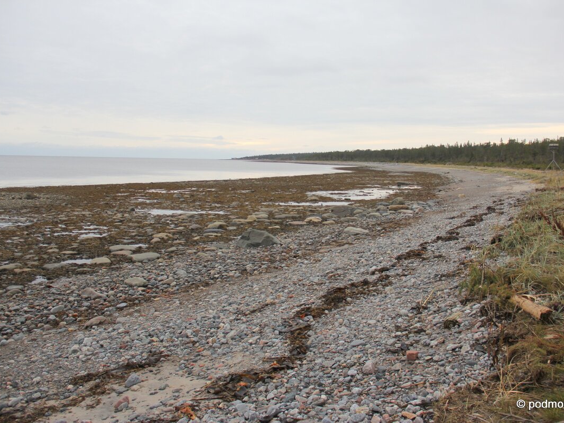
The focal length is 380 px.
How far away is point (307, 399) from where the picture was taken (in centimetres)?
371

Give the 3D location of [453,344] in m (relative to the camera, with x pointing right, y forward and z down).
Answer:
(1.91, 4.19, 1.48)

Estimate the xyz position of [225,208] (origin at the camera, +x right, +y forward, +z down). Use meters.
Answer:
(-3.13, 21.14, -0.19)

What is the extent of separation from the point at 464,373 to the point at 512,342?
0.66 meters

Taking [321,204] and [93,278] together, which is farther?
[321,204]

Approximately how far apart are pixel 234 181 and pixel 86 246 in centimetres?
3113

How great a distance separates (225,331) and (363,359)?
7.64 ft

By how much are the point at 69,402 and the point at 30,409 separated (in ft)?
1.31

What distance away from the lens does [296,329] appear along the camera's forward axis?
551cm

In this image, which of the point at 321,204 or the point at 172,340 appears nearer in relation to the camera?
the point at 172,340

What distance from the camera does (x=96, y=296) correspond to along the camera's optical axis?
25.2 feet

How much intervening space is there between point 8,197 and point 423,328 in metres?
27.2

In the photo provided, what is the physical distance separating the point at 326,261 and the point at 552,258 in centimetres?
481

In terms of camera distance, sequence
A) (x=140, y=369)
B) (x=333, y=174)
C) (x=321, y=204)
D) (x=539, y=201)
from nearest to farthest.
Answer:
(x=140, y=369) < (x=539, y=201) < (x=321, y=204) < (x=333, y=174)

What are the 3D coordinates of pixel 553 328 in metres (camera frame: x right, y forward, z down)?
(2.74, 3.80, 1.17)

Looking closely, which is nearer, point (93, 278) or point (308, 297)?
point (308, 297)

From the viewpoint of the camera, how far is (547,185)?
1974cm

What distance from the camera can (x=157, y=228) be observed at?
14.9 metres

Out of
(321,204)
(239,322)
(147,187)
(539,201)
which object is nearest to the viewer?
(239,322)

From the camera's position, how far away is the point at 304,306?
21.1 ft

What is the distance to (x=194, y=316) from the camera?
6480 mm

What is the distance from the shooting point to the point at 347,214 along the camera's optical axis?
17610mm

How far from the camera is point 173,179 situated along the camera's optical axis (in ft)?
165
